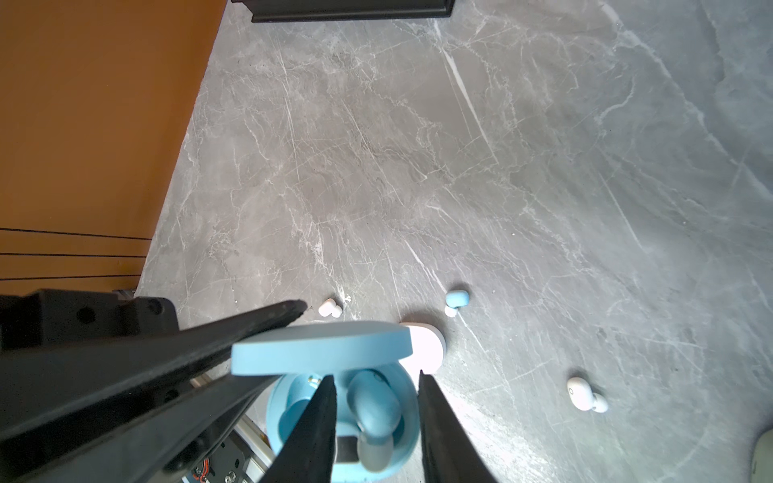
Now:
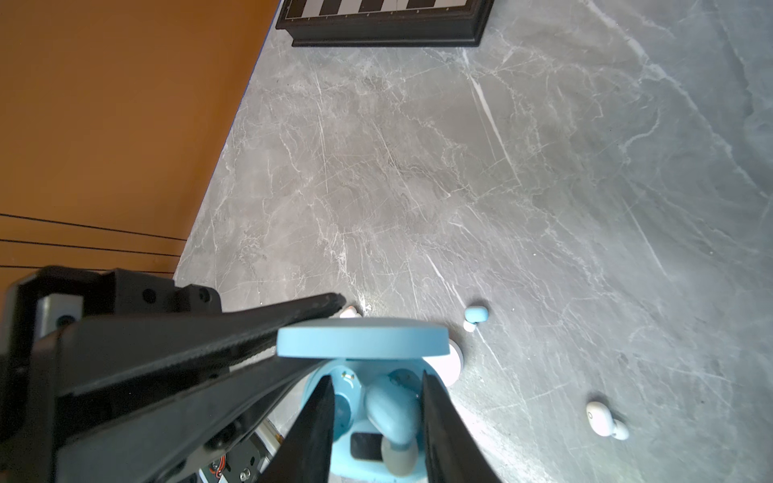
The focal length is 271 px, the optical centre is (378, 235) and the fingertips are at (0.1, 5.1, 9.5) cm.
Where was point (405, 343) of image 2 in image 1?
[368, 350]
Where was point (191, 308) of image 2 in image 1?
[138, 324]
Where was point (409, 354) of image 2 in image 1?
[374, 361]
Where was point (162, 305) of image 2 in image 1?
[103, 323]
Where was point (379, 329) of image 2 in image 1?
[340, 338]
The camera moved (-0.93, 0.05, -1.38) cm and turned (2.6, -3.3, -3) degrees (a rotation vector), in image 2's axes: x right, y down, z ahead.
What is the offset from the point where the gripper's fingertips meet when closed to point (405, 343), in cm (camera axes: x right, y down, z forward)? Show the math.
In image 1: (368, 350)
Lens distortion: small
Without the rotation = (368, 350) rotated by (-2.6, 3.3, 3) degrees = (377, 364)
Parallax in x = 377 - 405 = -28 px
Pixels from centre = 377 - 378 = -1 px
Depth = (focal length × move right - pixels from centre × move ahead) / parallax = (271 × (-0.93) - (-1) × (-1.38)) / (-28) = (-252.03 - 1.38) / (-28) = -253.41 / (-28) = 9.1 cm
Right of the camera ≈ 0.9 cm
Down from the camera ≈ 3.3 cm
Offset = (right, down, depth) - fingertips = (0.9, 3.3, 9.1) - (0.1, 5.1, 9.5) = (0.8, -1.8, -0.4) cm
Is that point where the fingertips would close? maybe
